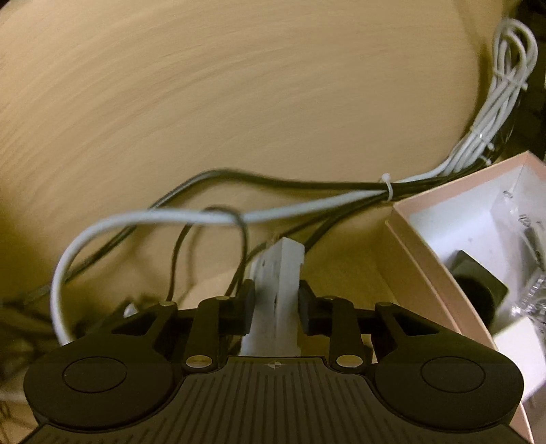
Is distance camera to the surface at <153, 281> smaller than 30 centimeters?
Yes
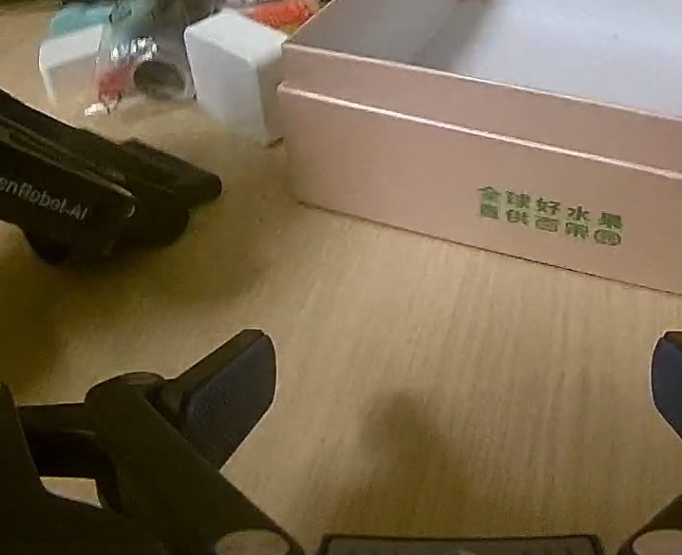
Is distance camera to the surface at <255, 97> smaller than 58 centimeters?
Yes
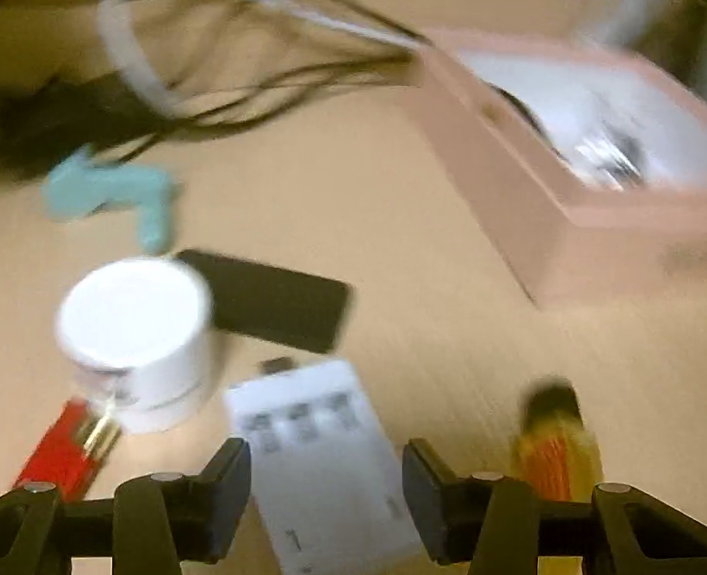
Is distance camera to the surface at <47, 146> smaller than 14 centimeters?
No
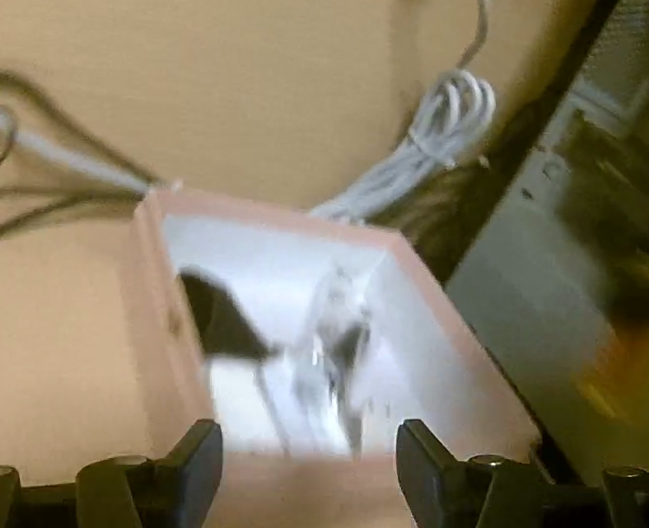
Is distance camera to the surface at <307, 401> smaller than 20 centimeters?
No
